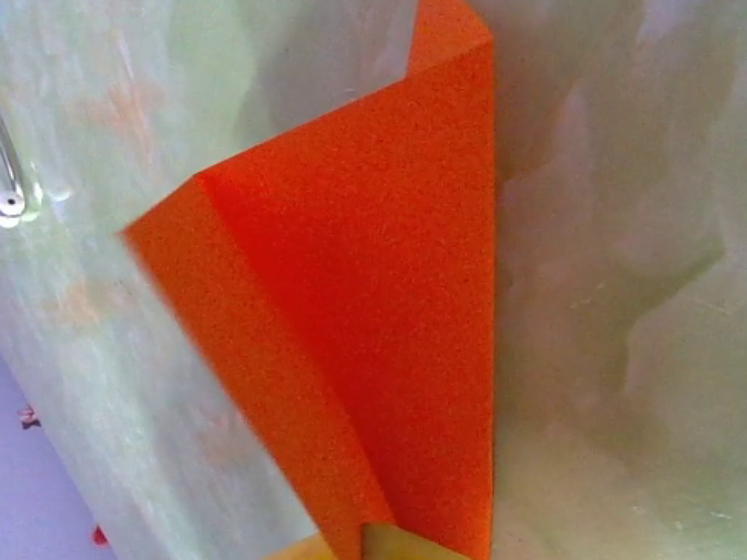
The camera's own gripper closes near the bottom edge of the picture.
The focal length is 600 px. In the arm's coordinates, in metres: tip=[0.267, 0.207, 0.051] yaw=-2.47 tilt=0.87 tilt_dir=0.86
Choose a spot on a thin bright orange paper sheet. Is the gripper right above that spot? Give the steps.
Thin bright orange paper sheet: at (321, 260)
Where the gripper would land: (495, 449)
Gap right in the picture ≈ -0.027 m
Gap up in the picture ≈ 0.035 m
Picture right, in the arm's axes = (cos(yaw), sin(yaw)) = (cos(-2.47), sin(-2.47)) = (-0.783, -0.622)
Picture up, in the arm's axes = (-sin(yaw), cos(yaw)) = (0.622, -0.783)
Move = gap right × picture right + gap up × picture up = -0.027 × (-0.783, -0.622) + 0.035 × (0.622, -0.783) = (0.043, -0.011) m
New position = tip + move = (0.267, 0.207) + (0.043, -0.011) = (0.310, 0.196) m
Distance to move = √(0.043² + (-0.011)²) = 0.044 m
Lined up (within 0.02 m)? 0.044 ≥ 0.02, so no
